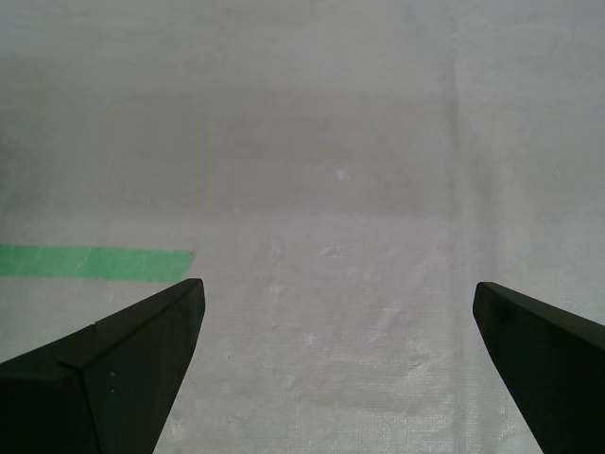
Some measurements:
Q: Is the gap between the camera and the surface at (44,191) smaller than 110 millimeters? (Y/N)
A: N
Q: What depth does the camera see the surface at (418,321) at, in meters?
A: approximately 0.225 meters
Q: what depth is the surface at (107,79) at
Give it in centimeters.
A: approximately 23.8 centimeters
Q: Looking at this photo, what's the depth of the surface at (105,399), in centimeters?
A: approximately 6.3 centimeters
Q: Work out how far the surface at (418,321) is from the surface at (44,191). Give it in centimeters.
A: approximately 24.8 centimeters
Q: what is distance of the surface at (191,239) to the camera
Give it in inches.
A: approximately 9.0 inches
